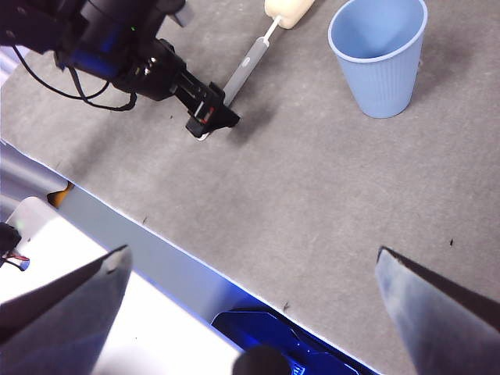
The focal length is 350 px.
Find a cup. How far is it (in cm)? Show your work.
Position in the image: (379, 59)
Opposite edges: (337, 59), (419, 59)
Size in pixels = 419 − 337 = 82 px
Physical size ≈ 7.3 cm
Distance from the camera = focal length × physical size ÷ size in pixels = 350 × 7.3 ÷ 82 = 31.2 cm
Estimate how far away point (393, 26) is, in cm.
33.7
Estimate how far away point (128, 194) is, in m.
0.482
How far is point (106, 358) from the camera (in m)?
0.395
